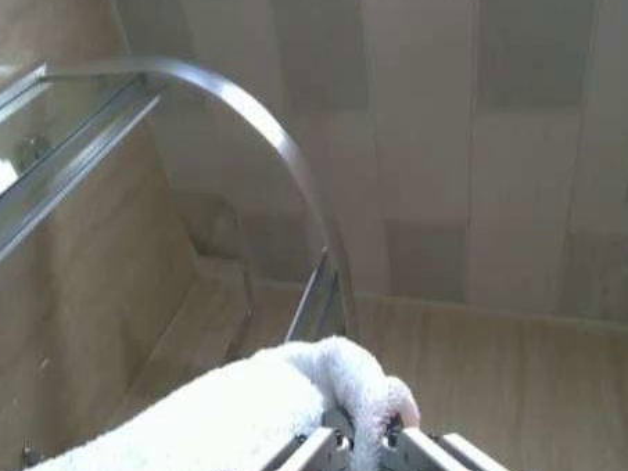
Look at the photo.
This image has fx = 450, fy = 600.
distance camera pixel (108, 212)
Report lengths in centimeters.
Its depth is about 170.1 cm.

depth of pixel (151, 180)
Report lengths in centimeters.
190.7 cm or so.

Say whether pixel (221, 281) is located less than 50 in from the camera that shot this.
no

